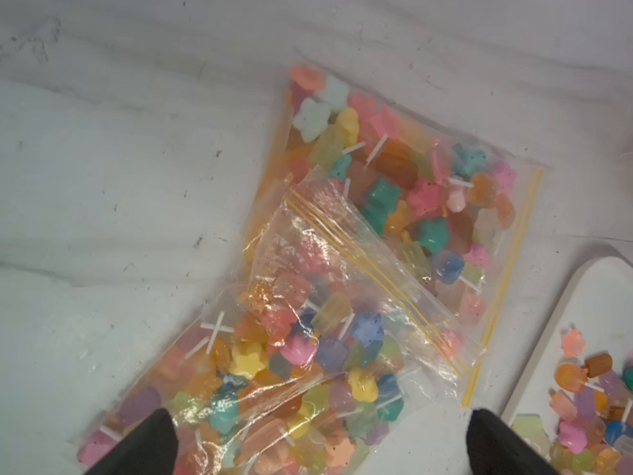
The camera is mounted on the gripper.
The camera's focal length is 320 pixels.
(1) I want to know how far the surface at (x=562, y=305) is from the camera. In mm, please. Just the number.
Solution: 256
(2) Tell me how far into the scene the surface at (x=305, y=449) sits, measured from the camera. In mm, please. Just the number.
Solution: 208
(3) Work out how far the surface at (x=146, y=77) is from the camera's viewpoint. In mm, please. Just the number.
Solution: 187
(4) Could you estimate how far the surface at (x=467, y=474) is from the camera in mm? Just the number.
Solution: 256
